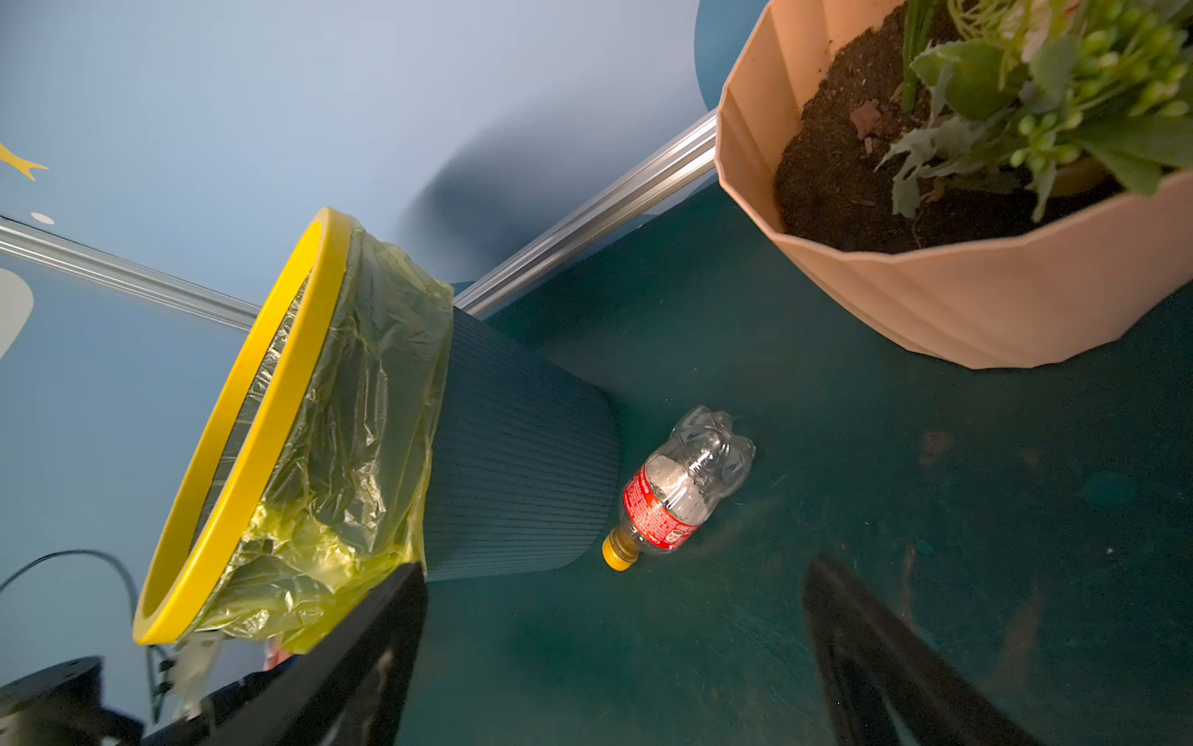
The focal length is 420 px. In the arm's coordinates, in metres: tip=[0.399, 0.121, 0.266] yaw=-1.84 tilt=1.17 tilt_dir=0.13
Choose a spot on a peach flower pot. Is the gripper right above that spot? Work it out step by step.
Peach flower pot: at (968, 291)
Going straight down, the gripper lands at: (875, 596)
Error right in the picture ≈ 0.091 m
Error up in the picture ≈ 0.085 m
Picture right, in the arm's axes = (cos(yaw), sin(yaw)) = (cos(-1.84), sin(-1.84)) = (-0.266, -0.964)
Picture up, in the arm's axes = (-sin(yaw), cos(yaw)) = (0.964, -0.266)
Move = error right × picture right + error up × picture up = 0.091 × (-0.266, -0.964) + 0.085 × (0.964, -0.266) = (0.058, -0.110) m
New position = tip + move = (0.399, 0.121) + (0.058, -0.110) = (0.457, 0.011) m
Length of the move = √(0.058² + (-0.110)²) = 0.124 m
Lined up (within 0.02 m)? 0.124 ≥ 0.02, so no
